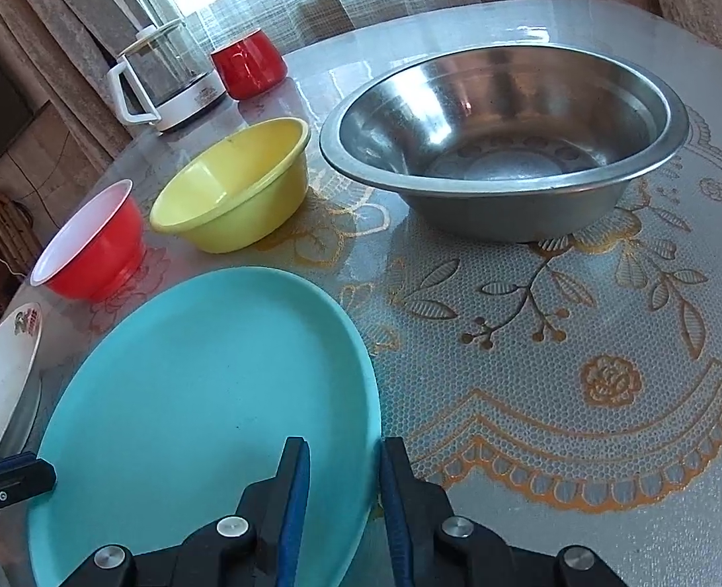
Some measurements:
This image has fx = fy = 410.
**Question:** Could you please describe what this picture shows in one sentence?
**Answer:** A dark gripper reaches over a teal plate on a table with a patterned covering, with colourful bowls, a shiny metal basin, a red cup and a glass jug nearby.

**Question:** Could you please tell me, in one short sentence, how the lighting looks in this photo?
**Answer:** Daylight seems to come from behind the table, leaving bright reflections on the shiny surfaces.

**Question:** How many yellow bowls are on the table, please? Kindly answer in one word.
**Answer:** One

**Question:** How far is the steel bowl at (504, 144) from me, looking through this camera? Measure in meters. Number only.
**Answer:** 0.221

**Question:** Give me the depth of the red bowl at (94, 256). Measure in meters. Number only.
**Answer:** 0.243

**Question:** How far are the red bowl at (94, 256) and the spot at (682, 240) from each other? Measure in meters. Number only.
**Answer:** 0.350

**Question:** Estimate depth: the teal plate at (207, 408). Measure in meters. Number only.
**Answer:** 0.165

